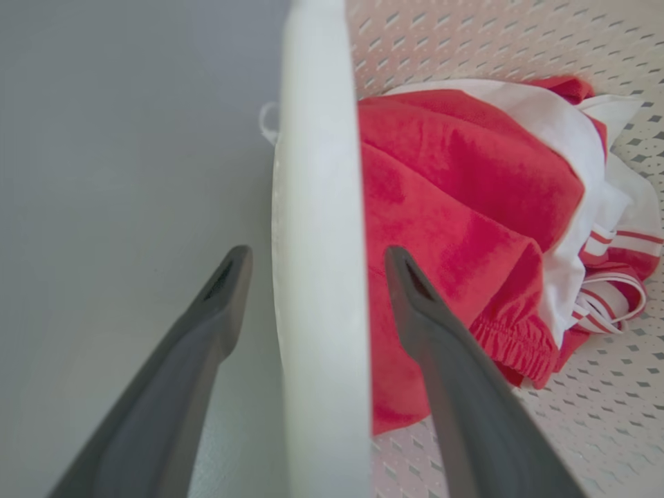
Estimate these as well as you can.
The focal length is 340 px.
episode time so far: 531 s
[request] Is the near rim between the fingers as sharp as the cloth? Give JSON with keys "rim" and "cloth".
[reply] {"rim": "blurry", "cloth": "sharper"}
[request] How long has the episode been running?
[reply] 531 s
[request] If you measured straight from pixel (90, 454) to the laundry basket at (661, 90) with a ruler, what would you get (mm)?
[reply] approximately 279 mm
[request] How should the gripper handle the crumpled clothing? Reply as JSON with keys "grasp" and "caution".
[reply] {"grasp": "pinch a raised fold and lift straight up", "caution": "avoid snagging the fabric on the rim"}
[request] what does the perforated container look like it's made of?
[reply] Plastic, by the look of it
